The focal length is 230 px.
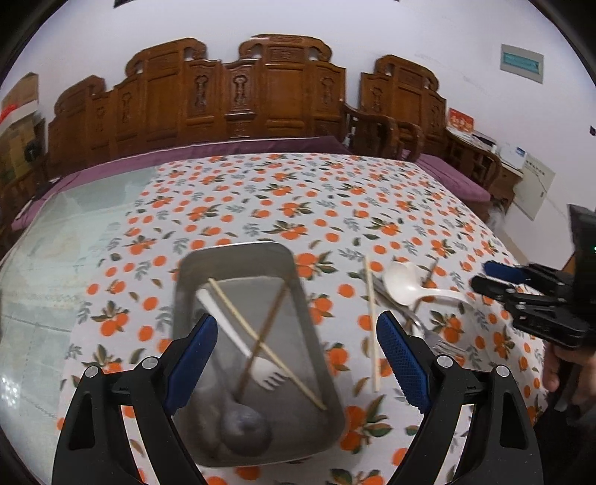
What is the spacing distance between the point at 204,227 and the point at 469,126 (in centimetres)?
196.3

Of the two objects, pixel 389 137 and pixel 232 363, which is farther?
pixel 389 137

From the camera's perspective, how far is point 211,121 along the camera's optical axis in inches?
40.96

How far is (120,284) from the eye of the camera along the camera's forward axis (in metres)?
0.249

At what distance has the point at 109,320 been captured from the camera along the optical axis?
0.206 meters

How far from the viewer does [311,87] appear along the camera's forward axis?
40.99 inches

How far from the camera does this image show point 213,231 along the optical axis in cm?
34.4

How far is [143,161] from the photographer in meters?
0.892

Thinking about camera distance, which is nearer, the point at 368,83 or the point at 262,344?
the point at 262,344

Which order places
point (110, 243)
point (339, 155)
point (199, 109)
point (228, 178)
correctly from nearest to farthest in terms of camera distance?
point (110, 243)
point (228, 178)
point (339, 155)
point (199, 109)

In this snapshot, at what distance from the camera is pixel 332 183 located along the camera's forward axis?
0.497 meters

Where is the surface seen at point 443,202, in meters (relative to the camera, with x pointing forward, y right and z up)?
(0.504, 0.383, 0.134)

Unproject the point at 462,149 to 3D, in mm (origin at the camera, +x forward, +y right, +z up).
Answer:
(1118, 1098, 696)

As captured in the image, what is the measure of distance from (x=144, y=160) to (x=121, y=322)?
3.467ft

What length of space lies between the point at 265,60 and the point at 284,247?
1260 millimetres

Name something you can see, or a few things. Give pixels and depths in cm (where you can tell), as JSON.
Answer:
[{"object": "metal spoon", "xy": [244, 429], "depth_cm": 15.1}, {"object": "metal fork", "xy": [428, 334], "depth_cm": 22.5}, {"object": "metal tray", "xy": [238, 254], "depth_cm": 25.2}, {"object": "pale chopstick", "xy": [373, 328]}, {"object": "white spoon", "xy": [400, 284], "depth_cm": 26.6}, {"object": "white fork", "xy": [270, 377], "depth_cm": 19.1}]

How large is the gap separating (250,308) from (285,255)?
7.0cm

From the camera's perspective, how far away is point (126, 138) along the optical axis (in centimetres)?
95.0
